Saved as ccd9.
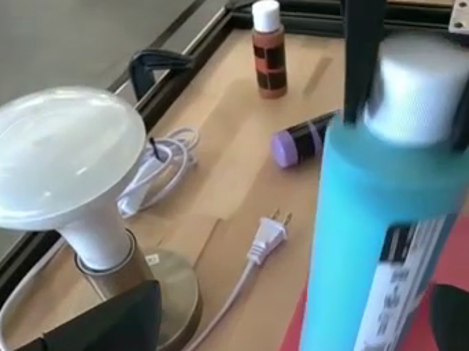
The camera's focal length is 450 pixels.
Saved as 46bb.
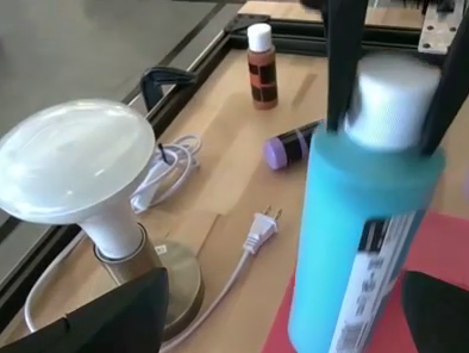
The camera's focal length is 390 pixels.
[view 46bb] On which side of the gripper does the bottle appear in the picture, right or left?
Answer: right
